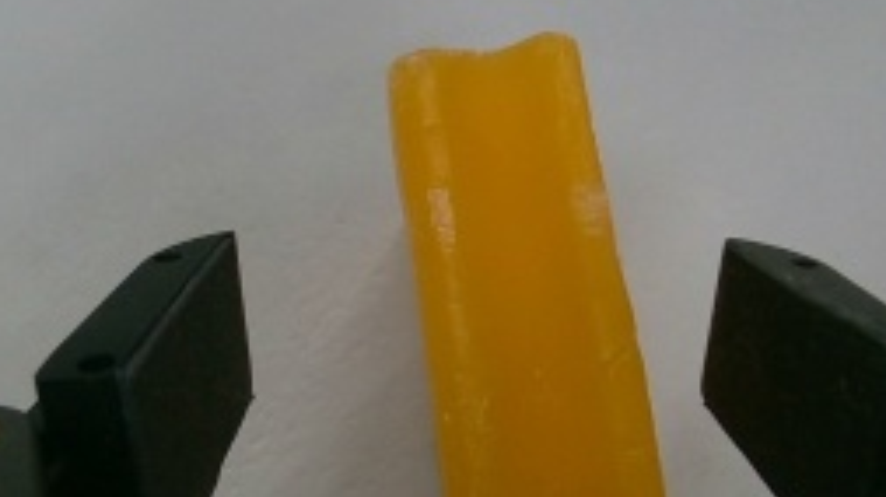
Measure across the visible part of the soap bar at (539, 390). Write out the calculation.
Real span ≈ 2.8 cm
Edges: (434, 406), (642, 376)
Span in the image = √((642 − 434)² + (406 − 376)²) = 210 px
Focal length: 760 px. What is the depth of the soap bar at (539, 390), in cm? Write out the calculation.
Distance = focal length × real span ÷ span in the image = 760 × 2.8 ÷ 210 = 10.1 cm
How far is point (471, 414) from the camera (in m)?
0.10
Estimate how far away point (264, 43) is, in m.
0.19
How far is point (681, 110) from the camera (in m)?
0.18
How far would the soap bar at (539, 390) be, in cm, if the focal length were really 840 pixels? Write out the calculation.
Distance = focal length × real span ÷ span in the image = 840 × 2.8 ÷ 210 = 11.2 cm
